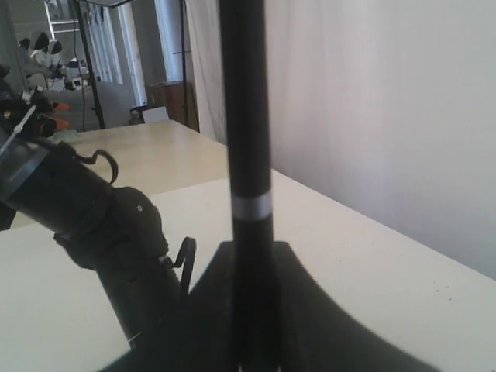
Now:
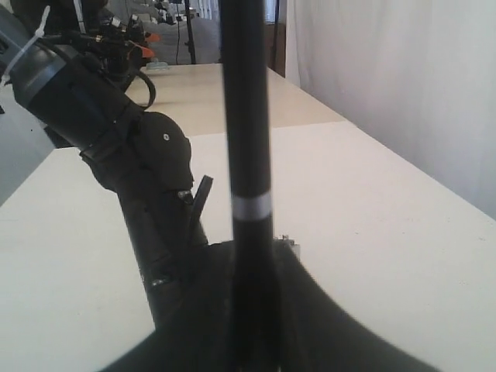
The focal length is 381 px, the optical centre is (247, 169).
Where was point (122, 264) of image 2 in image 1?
[84, 344]
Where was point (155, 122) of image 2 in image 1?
[128, 196]
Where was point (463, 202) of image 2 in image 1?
[379, 226]
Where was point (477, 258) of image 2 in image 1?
[401, 272]
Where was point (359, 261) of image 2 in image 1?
hidden
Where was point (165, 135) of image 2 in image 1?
[139, 206]
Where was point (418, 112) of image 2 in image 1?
[328, 154]
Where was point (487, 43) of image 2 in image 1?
[373, 94]
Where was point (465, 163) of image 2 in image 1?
[373, 193]
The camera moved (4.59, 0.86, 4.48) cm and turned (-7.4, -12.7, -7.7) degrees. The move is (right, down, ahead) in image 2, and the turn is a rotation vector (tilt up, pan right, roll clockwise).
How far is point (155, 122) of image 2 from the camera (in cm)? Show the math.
Match in image 1: (128, 196)
Lens distortion: small
Corrected for the turn = (128, 196) rotated by (7.4, 12.7, 7.7) degrees = (217, 137)
Disparity in x = 217 - 155 = 62 px
Pixels from centre = 217 - 247 = -30 px
Depth = (focal length · move right - pixels from centre · move ahead) / disparity = (381 · 4.59 - (-30) · 4.48) / 62 = (1748.79 - (-134.4)) / 62 = 1883.19 / 62 = 30.4 cm
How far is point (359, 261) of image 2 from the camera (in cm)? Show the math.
Match in image 1: hidden, so can't triangulate
Estimated depth ≈ 49.0 cm
